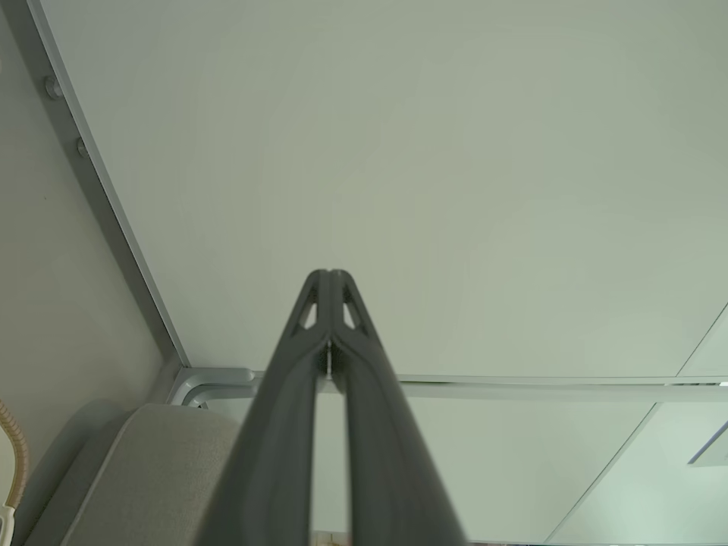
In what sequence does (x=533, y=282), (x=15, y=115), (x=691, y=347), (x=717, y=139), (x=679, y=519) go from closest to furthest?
1. (x=15, y=115)
2. (x=717, y=139)
3. (x=533, y=282)
4. (x=691, y=347)
5. (x=679, y=519)

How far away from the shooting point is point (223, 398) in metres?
0.923

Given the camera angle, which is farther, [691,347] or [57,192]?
[691,347]

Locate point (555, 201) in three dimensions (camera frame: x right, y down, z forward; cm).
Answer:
(30.0, -11.4, 61.0)

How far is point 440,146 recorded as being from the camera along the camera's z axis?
559 millimetres

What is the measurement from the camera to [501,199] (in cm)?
61.1

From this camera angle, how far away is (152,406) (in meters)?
0.647

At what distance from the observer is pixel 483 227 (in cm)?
64.2

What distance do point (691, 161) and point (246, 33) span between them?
0.658 metres

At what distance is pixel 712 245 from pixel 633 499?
92.2cm

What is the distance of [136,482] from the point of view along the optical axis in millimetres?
513

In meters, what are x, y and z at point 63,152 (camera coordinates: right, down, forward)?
(-0.522, -0.210, 0.570)

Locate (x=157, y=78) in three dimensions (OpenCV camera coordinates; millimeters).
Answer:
(-296, -283, 488)

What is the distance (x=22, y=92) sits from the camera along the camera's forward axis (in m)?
0.482

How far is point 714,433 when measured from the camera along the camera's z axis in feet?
3.109

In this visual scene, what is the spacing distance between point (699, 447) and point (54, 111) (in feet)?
5.257

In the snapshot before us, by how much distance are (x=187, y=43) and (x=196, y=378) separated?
2.438 feet

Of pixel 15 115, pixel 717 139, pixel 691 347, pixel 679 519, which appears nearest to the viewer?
pixel 15 115

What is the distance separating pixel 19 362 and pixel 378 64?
681 millimetres

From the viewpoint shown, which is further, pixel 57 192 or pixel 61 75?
pixel 57 192

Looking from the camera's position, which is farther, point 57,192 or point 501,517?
point 501,517

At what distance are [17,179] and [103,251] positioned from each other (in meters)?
0.219

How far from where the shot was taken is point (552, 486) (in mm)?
1196
